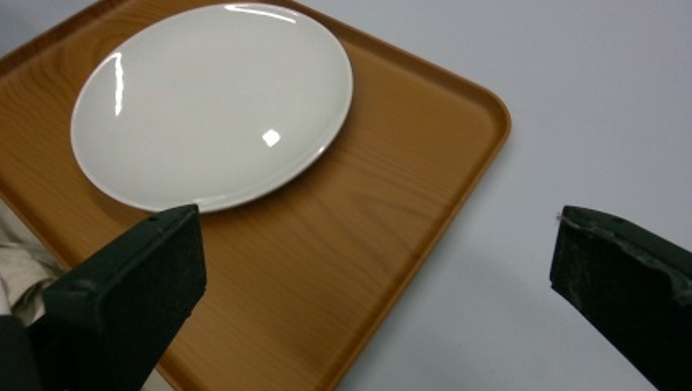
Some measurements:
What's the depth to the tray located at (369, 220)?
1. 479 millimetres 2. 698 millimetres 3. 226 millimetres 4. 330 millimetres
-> 3
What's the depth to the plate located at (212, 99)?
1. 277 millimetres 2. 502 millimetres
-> 1
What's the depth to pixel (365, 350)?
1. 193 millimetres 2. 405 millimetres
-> 1
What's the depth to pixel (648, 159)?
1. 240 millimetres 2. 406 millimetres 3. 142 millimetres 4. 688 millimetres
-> 1
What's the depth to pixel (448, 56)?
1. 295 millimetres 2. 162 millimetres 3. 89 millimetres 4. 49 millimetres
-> 1
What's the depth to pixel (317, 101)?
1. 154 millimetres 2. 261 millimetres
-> 2
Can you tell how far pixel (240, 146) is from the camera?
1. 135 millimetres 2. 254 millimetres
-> 2
